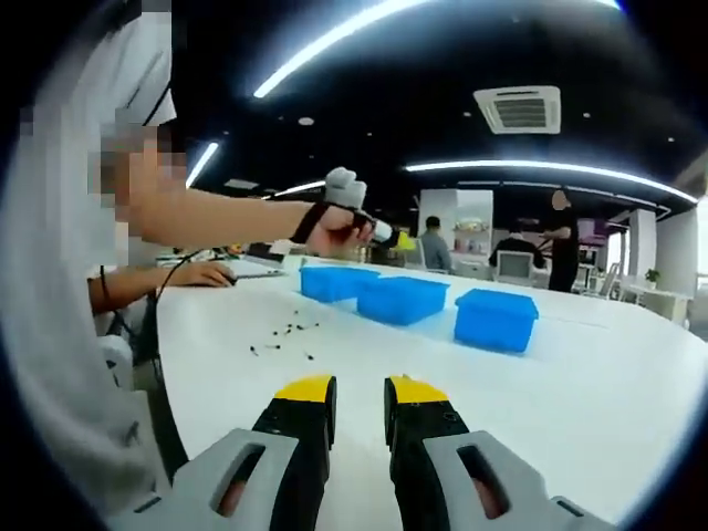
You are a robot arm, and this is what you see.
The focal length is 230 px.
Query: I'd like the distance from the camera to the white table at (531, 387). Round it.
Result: 16 cm
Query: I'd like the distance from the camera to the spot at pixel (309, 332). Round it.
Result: 30 cm
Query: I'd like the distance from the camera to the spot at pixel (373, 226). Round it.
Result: 37 cm
